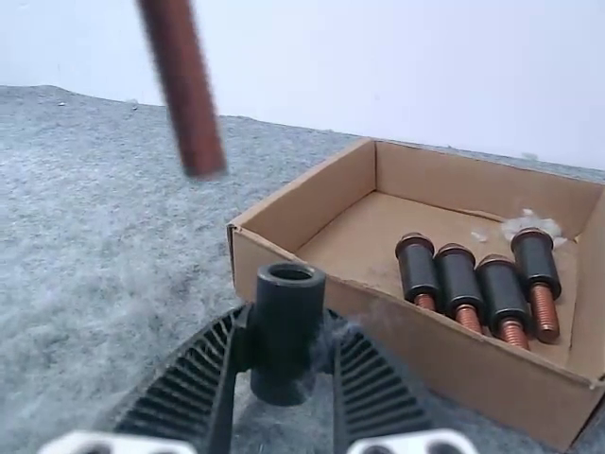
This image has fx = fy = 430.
the depth at the black sleeve at pixel (288, 303)? Answer in a sentence.
The range from the camera to the black sleeve at pixel (288, 303) is 111 millimeters.
Quick check: how far is the black sleeve at pixel (288, 303) from the spot at (504, 109)? Answer in a sentence.
The direct distance between the black sleeve at pixel (288, 303) and the spot at (504, 109) works out to 316 millimeters.
For this image, is the spot at (105, 322) less than 100 millimeters away from the camera? Return a boolean.
false
